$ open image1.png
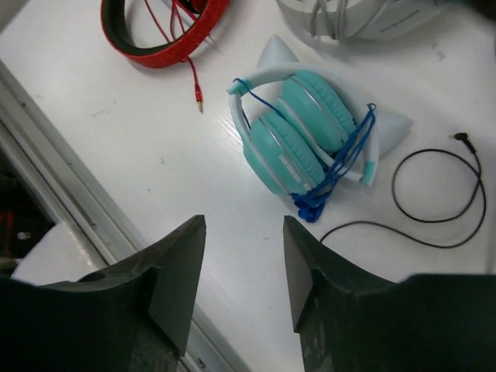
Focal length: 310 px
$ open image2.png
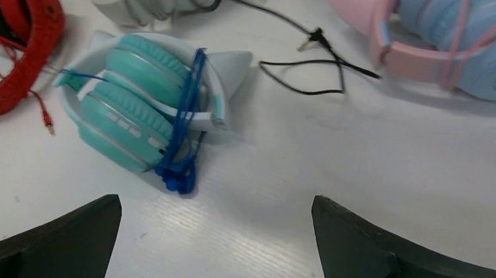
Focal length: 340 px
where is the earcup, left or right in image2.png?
Left.
